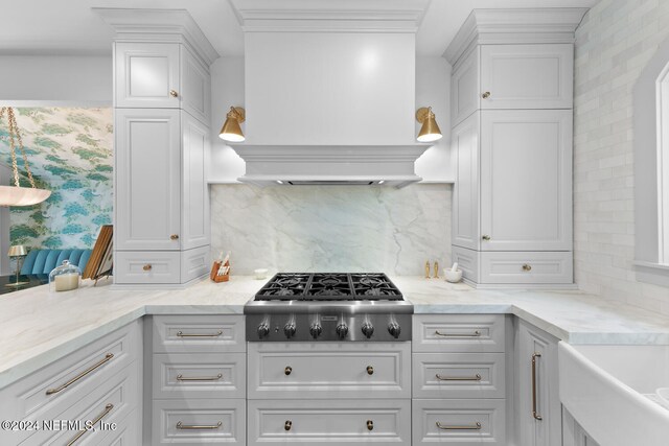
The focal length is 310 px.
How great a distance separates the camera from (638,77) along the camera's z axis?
1.53m

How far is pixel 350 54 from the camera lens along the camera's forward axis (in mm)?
1911

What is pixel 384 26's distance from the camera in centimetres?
191

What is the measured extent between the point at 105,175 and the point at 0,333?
10.8 ft

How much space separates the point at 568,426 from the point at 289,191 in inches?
79.7

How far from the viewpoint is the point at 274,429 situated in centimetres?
165

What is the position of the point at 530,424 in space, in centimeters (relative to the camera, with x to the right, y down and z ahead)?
(96, 98, 154)

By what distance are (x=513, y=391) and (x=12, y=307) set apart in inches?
104

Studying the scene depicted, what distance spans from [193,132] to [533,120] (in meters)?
2.18

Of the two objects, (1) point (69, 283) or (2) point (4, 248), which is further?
(2) point (4, 248)

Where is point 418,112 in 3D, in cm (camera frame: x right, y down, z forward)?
(63, -82, 234)

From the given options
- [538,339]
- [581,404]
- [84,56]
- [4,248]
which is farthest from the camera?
[4,248]

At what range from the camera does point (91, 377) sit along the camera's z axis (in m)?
1.31

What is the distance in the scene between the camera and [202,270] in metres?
2.25

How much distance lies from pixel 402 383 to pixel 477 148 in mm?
1449

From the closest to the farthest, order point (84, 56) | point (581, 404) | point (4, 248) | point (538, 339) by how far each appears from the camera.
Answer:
1. point (581, 404)
2. point (538, 339)
3. point (84, 56)
4. point (4, 248)

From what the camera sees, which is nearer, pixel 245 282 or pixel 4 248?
pixel 245 282

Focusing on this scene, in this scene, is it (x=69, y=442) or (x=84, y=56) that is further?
(x=84, y=56)

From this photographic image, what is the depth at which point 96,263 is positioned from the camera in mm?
2088

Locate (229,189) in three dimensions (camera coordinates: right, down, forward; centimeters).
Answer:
(-80, -26, 240)

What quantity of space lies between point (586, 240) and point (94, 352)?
8.49ft

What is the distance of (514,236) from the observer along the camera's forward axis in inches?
77.0

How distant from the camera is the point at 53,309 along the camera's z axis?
5.14ft
